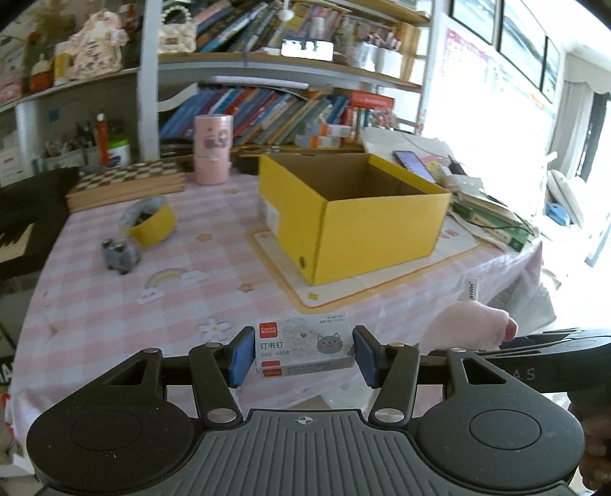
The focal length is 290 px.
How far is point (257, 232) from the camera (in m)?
0.470
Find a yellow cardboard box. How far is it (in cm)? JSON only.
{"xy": [344, 216], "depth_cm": 32.3}
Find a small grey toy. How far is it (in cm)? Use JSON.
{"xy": [122, 253], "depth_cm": 32.8}
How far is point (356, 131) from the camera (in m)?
0.960
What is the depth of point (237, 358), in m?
0.102
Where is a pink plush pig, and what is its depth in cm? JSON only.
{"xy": [469, 324], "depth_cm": 18.5}
